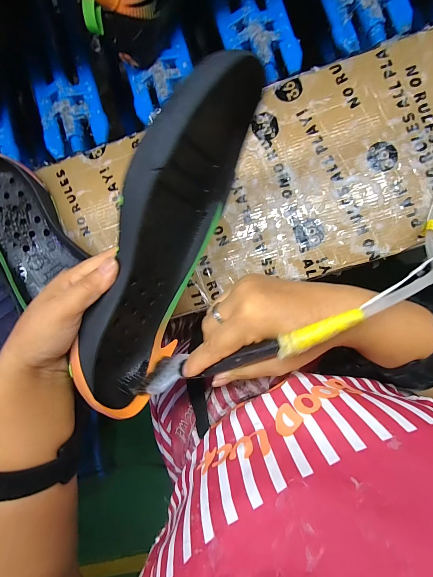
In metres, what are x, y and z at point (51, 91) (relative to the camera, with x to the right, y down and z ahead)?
(-0.242, -0.290, 0.417)

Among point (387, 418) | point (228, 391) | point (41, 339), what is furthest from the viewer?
point (228, 391)

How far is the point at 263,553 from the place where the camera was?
14.4 cm

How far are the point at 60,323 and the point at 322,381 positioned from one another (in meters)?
0.20

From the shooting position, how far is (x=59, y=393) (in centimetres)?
23.3

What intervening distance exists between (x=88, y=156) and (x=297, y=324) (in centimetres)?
33.9

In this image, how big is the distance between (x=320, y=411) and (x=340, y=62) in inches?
14.99

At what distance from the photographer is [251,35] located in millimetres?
379

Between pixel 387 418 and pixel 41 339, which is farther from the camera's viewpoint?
pixel 41 339

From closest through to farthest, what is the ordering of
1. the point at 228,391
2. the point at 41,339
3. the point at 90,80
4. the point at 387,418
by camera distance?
the point at 387,418, the point at 41,339, the point at 228,391, the point at 90,80

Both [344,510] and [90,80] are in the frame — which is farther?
[90,80]

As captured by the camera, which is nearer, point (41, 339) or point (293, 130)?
point (41, 339)

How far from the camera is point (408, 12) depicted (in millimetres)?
358

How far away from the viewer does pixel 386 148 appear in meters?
0.32

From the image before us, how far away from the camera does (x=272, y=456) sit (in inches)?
6.94

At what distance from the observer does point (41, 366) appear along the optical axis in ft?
0.71

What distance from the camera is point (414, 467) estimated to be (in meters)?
0.14

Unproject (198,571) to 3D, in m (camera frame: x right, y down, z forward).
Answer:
(-0.010, 0.149, 0.150)

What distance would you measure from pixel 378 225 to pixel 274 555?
0.31 metres

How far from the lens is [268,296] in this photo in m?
0.19

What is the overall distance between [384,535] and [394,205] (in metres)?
0.31

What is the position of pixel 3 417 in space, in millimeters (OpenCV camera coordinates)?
(-158, 96, 210)

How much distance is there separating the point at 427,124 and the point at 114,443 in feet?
4.05
